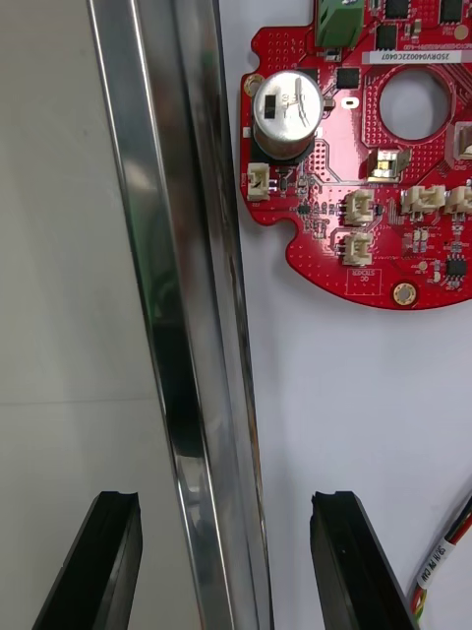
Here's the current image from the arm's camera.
Seen from the camera, the spot at pixel (177,391) lies at a depth of 10.2cm.
As for the circuit board at pixel (365,168) and the spot at pixel (122,89), the farther away is the circuit board at pixel (365,168).
For the spot at pixel (22,221) versus the spot at pixel (144,83), the deeper object is the spot at pixel (22,221).
Measured in 3D, the distance from the circuit board at pixel (365,168) to the spot at pixel (176,268) is 5.7cm.
In the real scene, the spot at pixel (144,83) and the spot at pixel (22,221) are separated by 7.0cm, point to point.
Of the spot at pixel (176,268) and the spot at pixel (88,235), the one with the larger depth is the spot at pixel (88,235).
As far as I can tell, the spot at pixel (316,475) is 14.1cm from the camera.
Straight-line distance, the spot at pixel (316,475) to the spot at pixel (88,235): 11.5cm.
